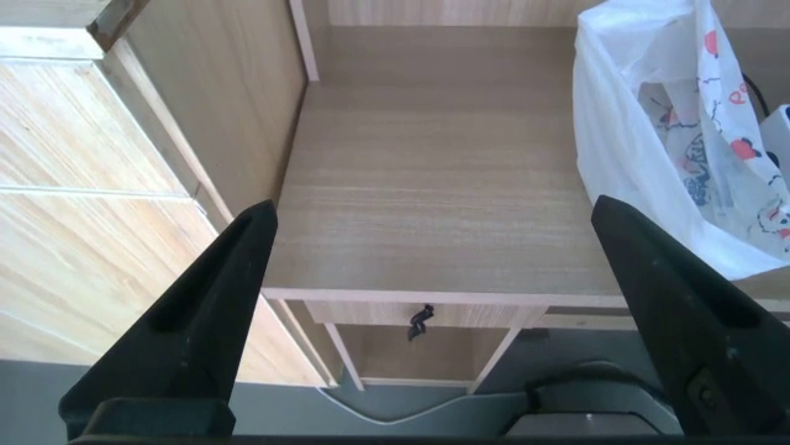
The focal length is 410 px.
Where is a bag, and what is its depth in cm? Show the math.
Pixel: (684, 161)
Edges: (582, 178), (751, 111)
Apparent size = √((751 - 582)² + (178 - 111)²) = 182 px
Real size ≈ 19.6 cm
Distance = focal length × real size / apparent size = 410 × 19.6 / 182 = 44.2 cm
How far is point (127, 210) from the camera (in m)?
0.36
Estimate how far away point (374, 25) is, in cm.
66.0
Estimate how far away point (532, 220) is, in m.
0.45
